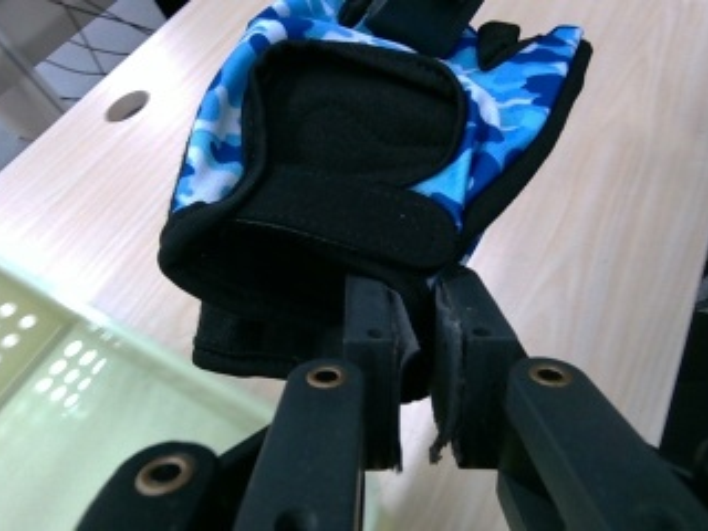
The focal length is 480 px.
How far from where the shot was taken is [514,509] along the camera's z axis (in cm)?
6.8

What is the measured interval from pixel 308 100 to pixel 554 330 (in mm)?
192

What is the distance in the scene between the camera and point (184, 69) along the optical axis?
1.633 feet

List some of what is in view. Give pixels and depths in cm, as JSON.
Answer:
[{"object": "glove", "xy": [388, 122], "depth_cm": 9.7}]

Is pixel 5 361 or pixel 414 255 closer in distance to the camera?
pixel 414 255

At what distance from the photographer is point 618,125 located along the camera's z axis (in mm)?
304

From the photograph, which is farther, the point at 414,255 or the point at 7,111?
the point at 7,111

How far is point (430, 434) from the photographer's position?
229mm

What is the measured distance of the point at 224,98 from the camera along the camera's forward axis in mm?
96

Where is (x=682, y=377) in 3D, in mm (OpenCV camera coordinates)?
(220, 75, 312)

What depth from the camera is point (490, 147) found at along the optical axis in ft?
0.292

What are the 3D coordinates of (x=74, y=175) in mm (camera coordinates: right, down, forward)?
(-252, -81, 439)

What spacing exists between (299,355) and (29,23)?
153.6 cm

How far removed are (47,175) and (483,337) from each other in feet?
1.617

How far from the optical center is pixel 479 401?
7.4cm

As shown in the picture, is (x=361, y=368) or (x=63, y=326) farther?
(x=63, y=326)

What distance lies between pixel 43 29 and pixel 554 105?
1.561 metres

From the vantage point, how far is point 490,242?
0.923ft
